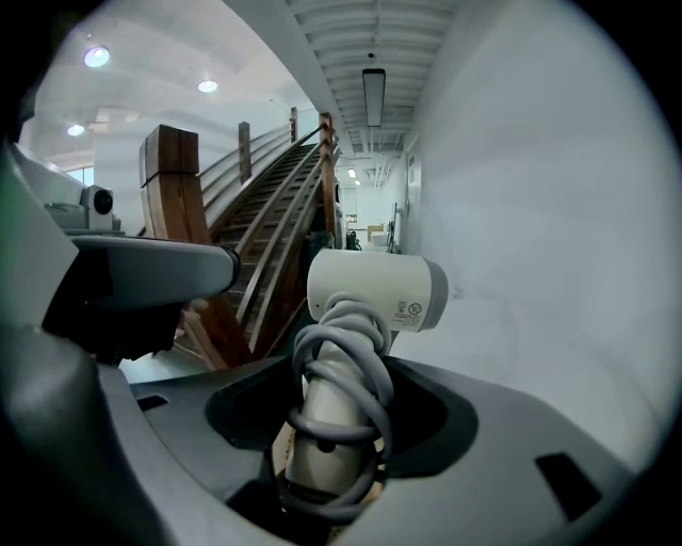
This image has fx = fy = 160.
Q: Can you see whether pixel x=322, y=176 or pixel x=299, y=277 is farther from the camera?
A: Pixel x=322, y=176
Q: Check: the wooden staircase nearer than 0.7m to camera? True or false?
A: False
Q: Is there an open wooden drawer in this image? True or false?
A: False
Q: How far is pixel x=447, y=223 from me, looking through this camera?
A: 1.28m
